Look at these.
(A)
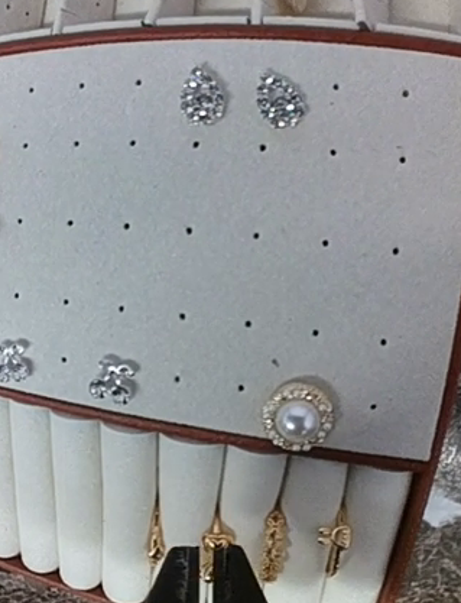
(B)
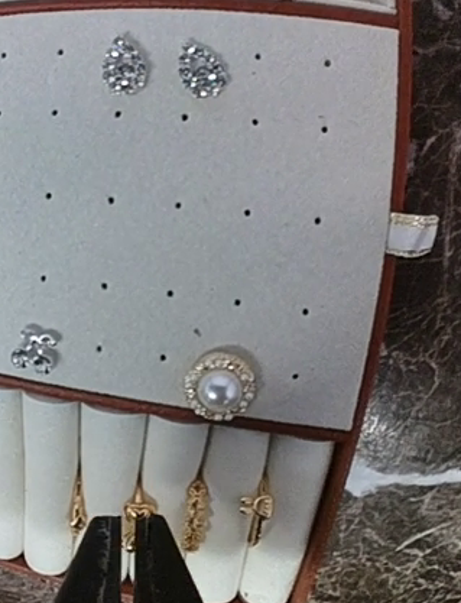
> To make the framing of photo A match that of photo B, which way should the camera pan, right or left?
Right
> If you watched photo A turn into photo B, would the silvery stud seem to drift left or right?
Left
